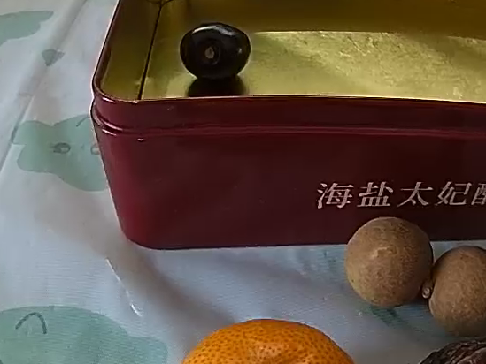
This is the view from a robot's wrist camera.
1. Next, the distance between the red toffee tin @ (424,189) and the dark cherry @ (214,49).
4 inches
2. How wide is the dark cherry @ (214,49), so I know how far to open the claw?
1 inch
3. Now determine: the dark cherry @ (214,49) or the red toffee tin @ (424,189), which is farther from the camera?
The dark cherry
